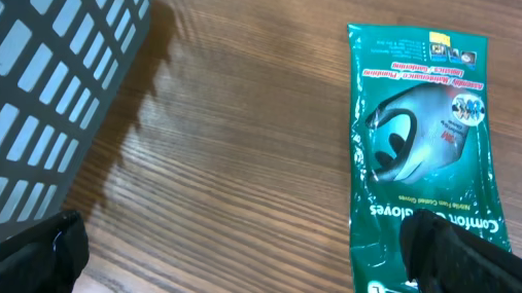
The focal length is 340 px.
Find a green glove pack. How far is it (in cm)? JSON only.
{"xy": [420, 140], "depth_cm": 30.1}
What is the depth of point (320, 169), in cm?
30.8
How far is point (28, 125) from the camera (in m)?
0.194
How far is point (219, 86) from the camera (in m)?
0.334
